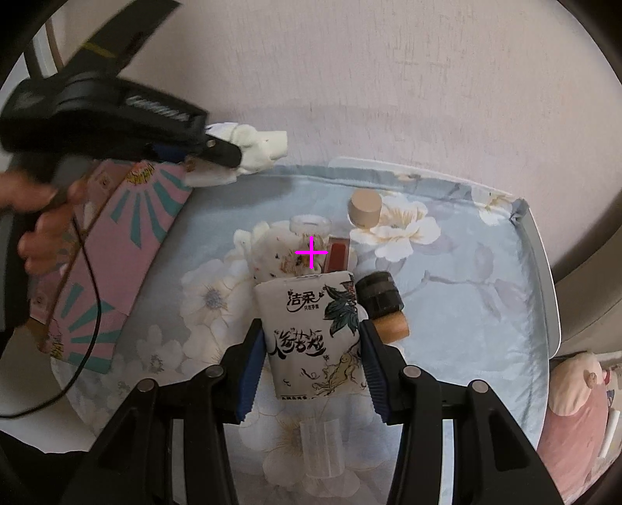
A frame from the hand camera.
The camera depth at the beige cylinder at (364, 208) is 24 cm.
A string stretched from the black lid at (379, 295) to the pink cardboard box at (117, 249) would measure 26 cm.
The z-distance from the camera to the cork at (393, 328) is 17 cm.
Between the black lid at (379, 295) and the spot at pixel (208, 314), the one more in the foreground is the black lid at (379, 295).
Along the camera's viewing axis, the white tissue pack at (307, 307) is 10 cm out.
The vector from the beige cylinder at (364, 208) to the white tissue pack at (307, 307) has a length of 16 cm.
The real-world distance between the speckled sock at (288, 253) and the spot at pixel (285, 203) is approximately 10 cm.
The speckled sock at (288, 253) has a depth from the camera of 21 cm.
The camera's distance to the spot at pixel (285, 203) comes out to 28 cm.
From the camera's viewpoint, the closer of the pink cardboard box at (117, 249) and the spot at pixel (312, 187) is the pink cardboard box at (117, 249).
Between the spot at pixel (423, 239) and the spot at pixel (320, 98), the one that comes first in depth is the spot at pixel (320, 98).
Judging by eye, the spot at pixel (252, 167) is 14 cm from the camera.
